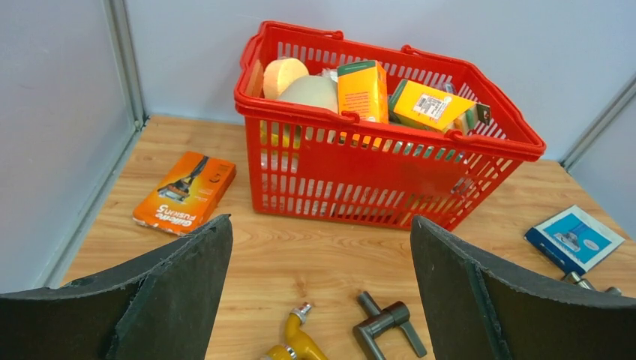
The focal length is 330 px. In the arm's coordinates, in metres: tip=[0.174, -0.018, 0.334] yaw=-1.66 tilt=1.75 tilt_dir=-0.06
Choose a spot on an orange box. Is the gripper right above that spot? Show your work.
Orange box: at (178, 206)
Going straight down, the gripper lands: below the picture
Error right in the picture ≈ -0.183 m
Error up in the picture ≈ 0.271 m
Picture right, in the arm's axes = (cos(yaw), sin(yaw)) = (cos(-1.66), sin(-1.66)) = (-0.089, -0.996)
Picture up, in the arm's axes = (-sin(yaw), cos(yaw)) = (0.996, -0.089)
Move = error right × picture right + error up × picture up = -0.183 × (-0.089, -0.996) + 0.271 × (0.996, -0.089) = (0.286, 0.158) m
Target = tip + move = (0.174, -0.018) + (0.286, 0.158) = (0.460, 0.140) m
Length of the move = √(0.286² + 0.158²) = 0.327 m
Lined up (within 0.02 m)? 0.327 ≥ 0.02, so no
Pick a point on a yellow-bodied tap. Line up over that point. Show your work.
Yellow-bodied tap: at (298, 341)
Going straight down, the gripper lands: below the picture
Error right in the picture ≈ 0.027 m
Error up in the picture ≈ 0.074 m
Picture right, in the arm's axes = (cos(yaw), sin(yaw)) = (cos(-1.66), sin(-1.66)) = (-0.089, -0.996)
Picture up, in the arm's axes = (-sin(yaw), cos(yaw)) = (0.996, -0.089)
Move = error right × picture right + error up × picture up = 0.027 × (-0.089, -0.996) + 0.074 × (0.996, -0.089) = (0.071, -0.033) m
Target = tip + move = (0.174, -0.018) + (0.071, -0.033) = (0.245, -0.051) m
Length of the move = √(0.071² + (-0.033)²) = 0.078 m
Already lined up (within 0.02 m)? 0.078 ≥ 0.02, so no
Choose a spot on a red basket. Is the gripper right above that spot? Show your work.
Red basket: at (325, 178)
Going straight down, the gripper lands: below the picture
Error right in the picture ≈ 0.044 m
Error up in the picture ≈ 0.284 m
Picture right, in the arm's axes = (cos(yaw), sin(yaw)) = (cos(-1.66), sin(-1.66)) = (-0.089, -0.996)
Picture up, in the arm's axes = (-sin(yaw), cos(yaw)) = (0.996, -0.089)
Move = error right × picture right + error up × picture up = 0.044 × (-0.089, -0.996) + 0.284 × (0.996, -0.089) = (0.279, -0.069) m
Target = tip + move = (0.174, -0.018) + (0.279, -0.069) = (0.453, -0.087) m
Length of the move = √(0.279² + (-0.069)²) = 0.287 m
Lined up (within 0.02 m)? 0.287 ≥ 0.02, so no
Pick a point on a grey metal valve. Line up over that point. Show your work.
Grey metal valve: at (385, 319)
Going straight down, the gripper lands: below the picture
Error right in the picture ≈ 0.145 m
Error up in the picture ≈ 0.112 m
Picture right, in the arm's axes = (cos(yaw), sin(yaw)) = (cos(-1.66), sin(-1.66)) = (-0.089, -0.996)
Picture up, in the arm's axes = (-sin(yaw), cos(yaw)) = (0.996, -0.089)
Move = error right × picture right + error up × picture up = 0.145 × (-0.089, -0.996) + 0.112 × (0.996, -0.089) = (0.099, -0.154) m
Target = tip + move = (0.174, -0.018) + (0.099, -0.154) = (0.273, -0.172) m
Length of the move = √(0.099² + (-0.154)²) = 0.183 m
Already lined up (within 0.02 m)? 0.183 ≥ 0.02, so no
